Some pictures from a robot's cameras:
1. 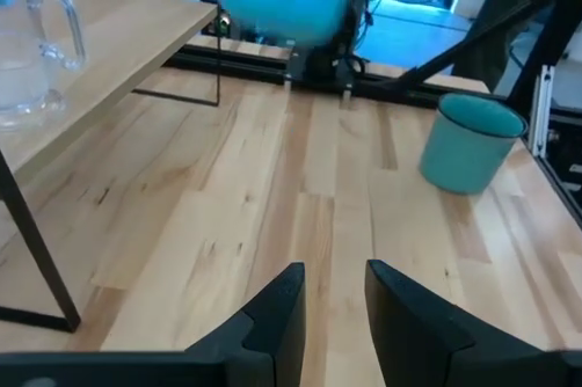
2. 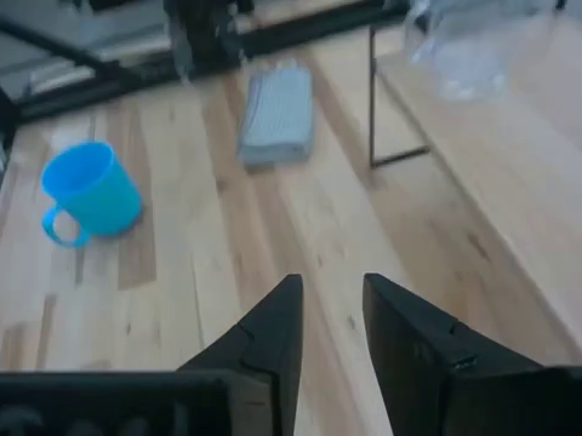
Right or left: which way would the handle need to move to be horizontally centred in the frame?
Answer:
right
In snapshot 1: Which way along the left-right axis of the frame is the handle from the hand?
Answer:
left
